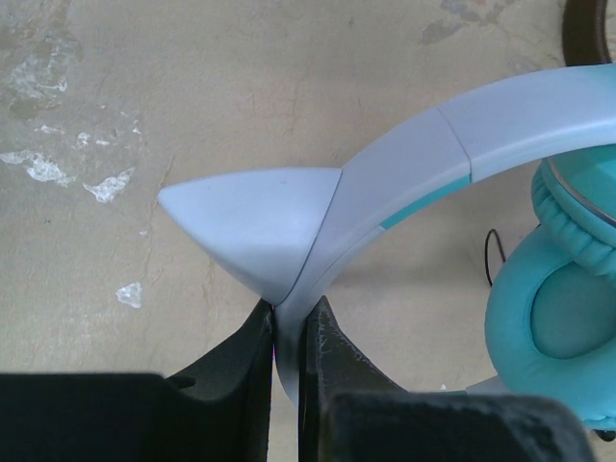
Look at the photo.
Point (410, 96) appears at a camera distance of 11.6 in.
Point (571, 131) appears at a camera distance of 3.4 in.
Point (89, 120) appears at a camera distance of 9.9 in.
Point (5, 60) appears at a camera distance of 9.4 in.
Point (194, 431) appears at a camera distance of 1.6 in.
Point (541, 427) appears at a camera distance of 1.2 in.
